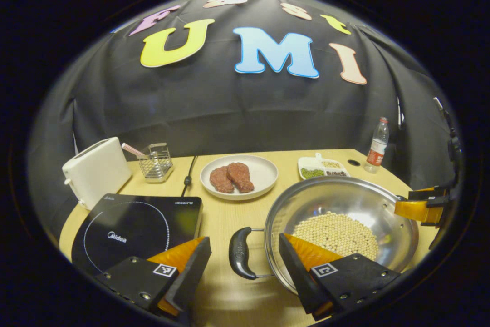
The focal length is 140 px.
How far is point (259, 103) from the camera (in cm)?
53.0
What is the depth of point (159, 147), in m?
0.426
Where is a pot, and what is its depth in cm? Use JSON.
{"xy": [341, 223], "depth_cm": 21.8}
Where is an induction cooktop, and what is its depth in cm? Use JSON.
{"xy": [136, 227], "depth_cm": 16.7}
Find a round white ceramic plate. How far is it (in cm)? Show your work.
Pixel: (263, 175)
Opposite edges: (200, 177), (277, 177)
Size in the image = 277 - 200 = 77 px
Real size ≈ 21.2 cm
Depth = focal length × real size / size in the image = 140 × 21.2 / 77 = 38.5 cm
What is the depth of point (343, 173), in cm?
36.7
